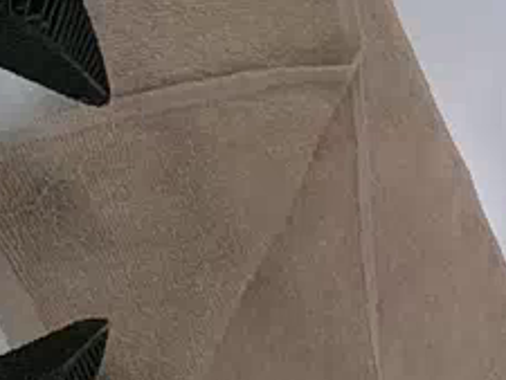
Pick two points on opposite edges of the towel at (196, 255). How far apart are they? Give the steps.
Actual size ≈ 28.3 cm
Opposite edges: (16, 341), (449, 136)
Apparent size = sqrt((449 - 16)^2 + (341 - 136)^2) = 479 px
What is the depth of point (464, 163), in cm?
35.7
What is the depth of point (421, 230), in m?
0.330
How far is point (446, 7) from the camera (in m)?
0.342
